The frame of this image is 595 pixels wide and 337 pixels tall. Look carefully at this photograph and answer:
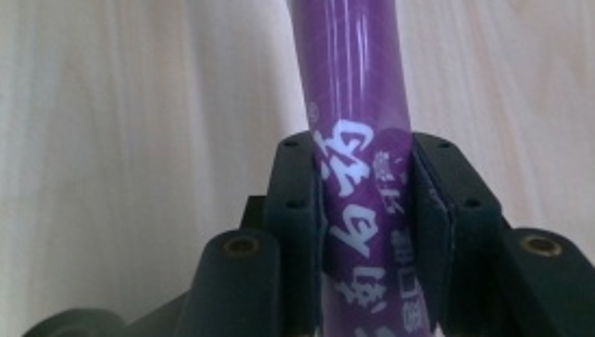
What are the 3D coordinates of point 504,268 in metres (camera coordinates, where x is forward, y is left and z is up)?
(0.067, -0.030, -0.014)

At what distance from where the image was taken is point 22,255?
0.149 m

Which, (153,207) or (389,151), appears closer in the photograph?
(389,151)

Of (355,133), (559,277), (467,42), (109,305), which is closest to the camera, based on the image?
(559,277)

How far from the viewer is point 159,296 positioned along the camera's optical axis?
0.153 meters

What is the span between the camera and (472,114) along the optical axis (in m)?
0.173

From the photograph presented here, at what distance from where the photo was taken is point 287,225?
7.5cm

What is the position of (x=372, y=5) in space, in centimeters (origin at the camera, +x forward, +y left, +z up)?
(8.1, -1.3, 2.9)

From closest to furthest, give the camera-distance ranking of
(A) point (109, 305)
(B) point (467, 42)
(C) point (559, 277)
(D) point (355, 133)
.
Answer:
(C) point (559, 277), (D) point (355, 133), (A) point (109, 305), (B) point (467, 42)

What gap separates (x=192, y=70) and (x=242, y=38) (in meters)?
0.021

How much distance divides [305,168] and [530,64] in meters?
0.133

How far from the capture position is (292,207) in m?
0.076

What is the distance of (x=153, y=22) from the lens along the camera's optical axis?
0.163 meters

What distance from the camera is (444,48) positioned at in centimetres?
17.4

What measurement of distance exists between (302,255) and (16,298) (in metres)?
0.114

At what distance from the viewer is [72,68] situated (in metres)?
0.157

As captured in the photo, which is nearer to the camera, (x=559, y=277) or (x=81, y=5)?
(x=559, y=277)

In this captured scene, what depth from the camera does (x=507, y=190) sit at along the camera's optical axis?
6.70 inches

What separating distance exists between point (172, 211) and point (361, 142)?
0.090 metres

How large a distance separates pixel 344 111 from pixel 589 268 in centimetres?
4.5

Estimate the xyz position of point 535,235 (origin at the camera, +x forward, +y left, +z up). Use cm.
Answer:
(7.1, -3.7, -1.0)

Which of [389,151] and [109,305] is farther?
[109,305]

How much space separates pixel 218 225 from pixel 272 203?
0.084 m
